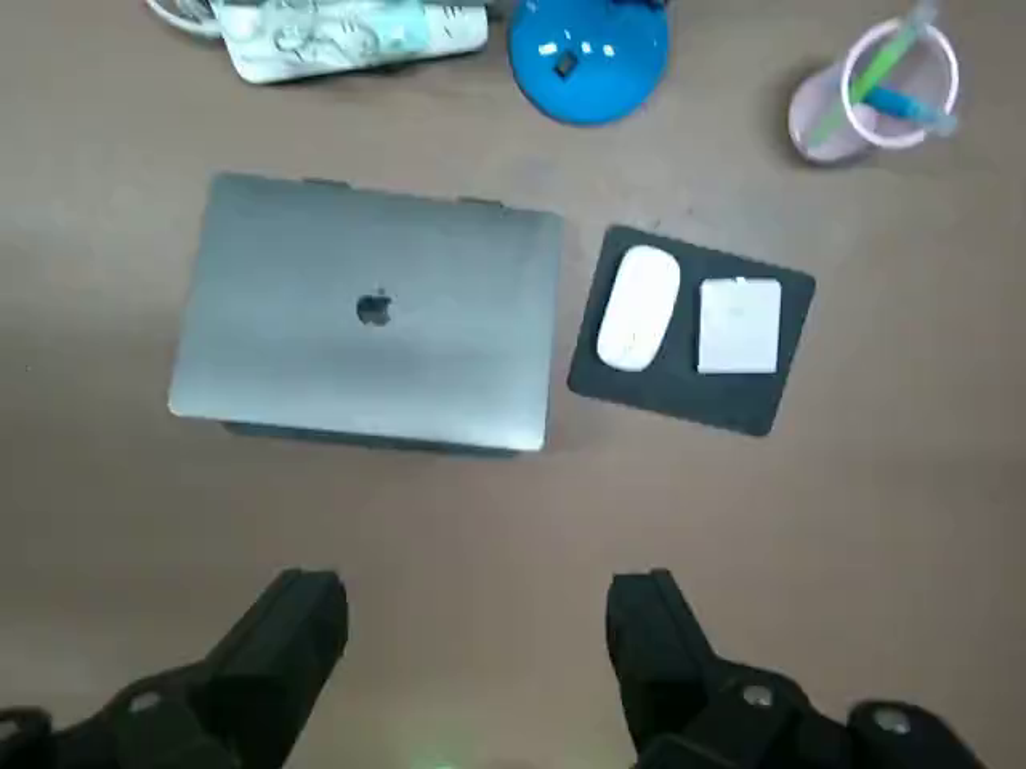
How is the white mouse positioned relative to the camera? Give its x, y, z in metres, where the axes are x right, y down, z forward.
0.109, -0.072, 0.562
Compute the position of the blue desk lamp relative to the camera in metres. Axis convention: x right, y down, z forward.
0.059, -0.292, 0.537
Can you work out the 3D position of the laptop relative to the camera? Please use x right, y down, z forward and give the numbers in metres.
-0.135, -0.065, 0.513
